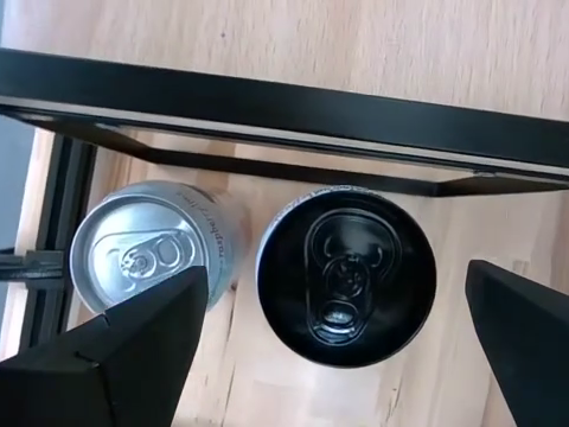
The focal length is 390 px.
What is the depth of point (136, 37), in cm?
26.3
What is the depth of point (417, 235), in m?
0.114
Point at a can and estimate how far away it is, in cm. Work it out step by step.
Position in the image: (344, 255)
Endpoints: (265, 231), (422, 323)
Size in the image = √((422 − 265)² + (323 − 231)²) = 182 px
True size ≈ 5.4 cm
Distance from the camera = focal length × true size / size in the image = 390 × 5.4 / 182 = 11.6 cm
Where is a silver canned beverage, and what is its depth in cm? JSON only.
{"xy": [162, 227], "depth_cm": 14.6}
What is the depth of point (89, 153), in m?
0.265
